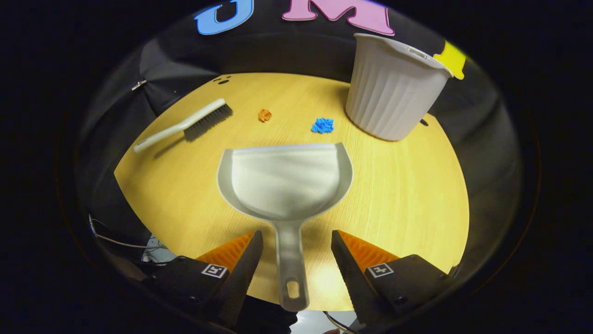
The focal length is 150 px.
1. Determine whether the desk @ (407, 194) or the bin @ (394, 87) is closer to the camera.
Between the desk @ (407, 194) and the bin @ (394, 87), the one that comes first in depth is the bin.
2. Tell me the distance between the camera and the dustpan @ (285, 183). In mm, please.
In camera coordinates, the dustpan @ (285, 183) has a depth of 233 mm.
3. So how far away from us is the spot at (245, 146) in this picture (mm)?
The spot at (245, 146) appears at a camera distance of 278 mm.
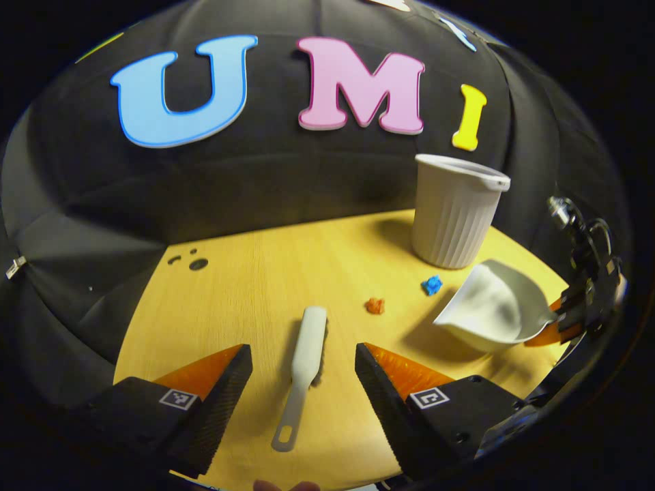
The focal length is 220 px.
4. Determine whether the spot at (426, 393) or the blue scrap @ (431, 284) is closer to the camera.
Between the spot at (426, 393) and the blue scrap @ (431, 284), the one that comes first in depth is the spot at (426, 393).
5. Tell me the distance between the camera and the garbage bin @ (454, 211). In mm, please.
In camera coordinates, the garbage bin @ (454, 211) has a depth of 400 mm.
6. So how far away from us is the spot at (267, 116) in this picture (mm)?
The spot at (267, 116) appears at a camera distance of 368 mm.
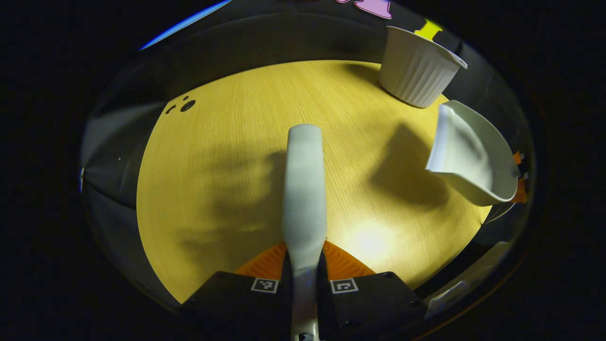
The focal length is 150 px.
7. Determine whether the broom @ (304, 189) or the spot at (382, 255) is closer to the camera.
Between the broom @ (304, 189) and the spot at (382, 255), the one that comes first in depth is the broom @ (304, 189).
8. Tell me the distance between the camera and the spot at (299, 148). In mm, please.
In camera coordinates, the spot at (299, 148) has a depth of 142 mm.
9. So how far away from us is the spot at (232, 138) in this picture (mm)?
The spot at (232, 138) appears at a camera distance of 261 mm.
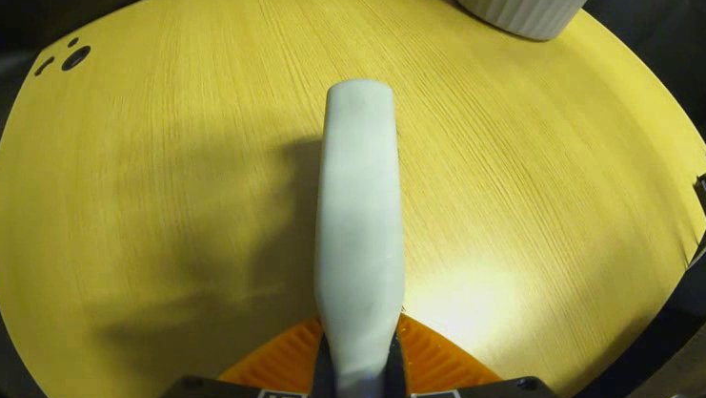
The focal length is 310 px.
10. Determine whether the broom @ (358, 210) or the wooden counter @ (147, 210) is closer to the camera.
Between the broom @ (358, 210) and the wooden counter @ (147, 210), the one that comes first in depth is the broom.
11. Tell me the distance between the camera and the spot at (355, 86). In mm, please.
In camera coordinates, the spot at (355, 86) has a depth of 145 mm.
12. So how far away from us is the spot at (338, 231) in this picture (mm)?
The spot at (338, 231) appears at a camera distance of 117 mm.
